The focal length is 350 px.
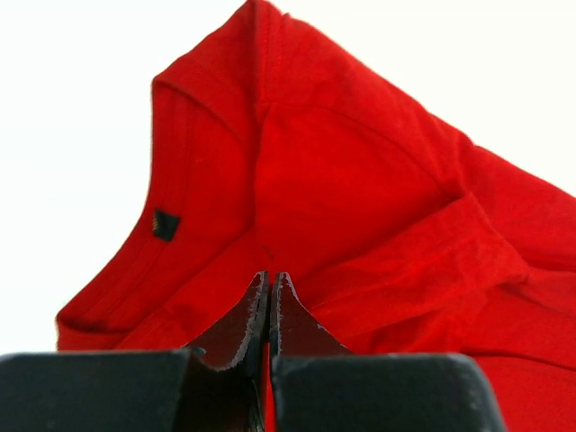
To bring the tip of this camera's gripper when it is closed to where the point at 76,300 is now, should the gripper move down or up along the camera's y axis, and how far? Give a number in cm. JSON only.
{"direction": "down", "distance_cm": 2.5}

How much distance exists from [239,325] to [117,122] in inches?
6.52

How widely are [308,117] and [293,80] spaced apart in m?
0.023

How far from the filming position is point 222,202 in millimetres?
217

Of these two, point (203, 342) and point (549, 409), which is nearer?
point (203, 342)

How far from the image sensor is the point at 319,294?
22.6 centimetres

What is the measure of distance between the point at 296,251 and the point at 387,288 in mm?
64

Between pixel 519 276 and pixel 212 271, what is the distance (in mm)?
214

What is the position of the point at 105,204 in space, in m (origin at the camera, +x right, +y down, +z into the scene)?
(-0.113, -0.009, 0.209)

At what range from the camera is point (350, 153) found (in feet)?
0.735

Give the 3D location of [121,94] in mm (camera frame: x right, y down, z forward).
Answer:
(-99, -72, 200)

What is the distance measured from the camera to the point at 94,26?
0.632 feet

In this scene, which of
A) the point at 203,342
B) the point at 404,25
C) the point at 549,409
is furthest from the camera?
the point at 549,409

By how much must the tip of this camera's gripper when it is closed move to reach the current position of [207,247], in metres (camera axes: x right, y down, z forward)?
(-0.046, -0.006, 0.072)

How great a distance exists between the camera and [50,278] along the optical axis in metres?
0.211

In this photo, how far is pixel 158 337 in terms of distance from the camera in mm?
218

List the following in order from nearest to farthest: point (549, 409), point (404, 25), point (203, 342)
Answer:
point (203, 342) → point (404, 25) → point (549, 409)

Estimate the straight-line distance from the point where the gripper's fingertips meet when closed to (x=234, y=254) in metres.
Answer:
0.080

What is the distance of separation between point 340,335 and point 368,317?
0.022 meters

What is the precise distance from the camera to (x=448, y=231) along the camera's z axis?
0.231 m

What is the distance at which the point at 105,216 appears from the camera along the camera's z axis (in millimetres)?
210

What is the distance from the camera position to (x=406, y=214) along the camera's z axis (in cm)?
23.5

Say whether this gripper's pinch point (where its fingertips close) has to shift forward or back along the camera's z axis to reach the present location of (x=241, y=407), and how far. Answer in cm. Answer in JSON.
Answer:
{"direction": "back", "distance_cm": 9.4}

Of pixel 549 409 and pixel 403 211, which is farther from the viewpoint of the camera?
pixel 549 409

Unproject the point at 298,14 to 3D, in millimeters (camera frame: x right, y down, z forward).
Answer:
(3, -122, 208)

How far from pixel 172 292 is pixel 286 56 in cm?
16.2

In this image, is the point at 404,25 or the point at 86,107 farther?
the point at 404,25
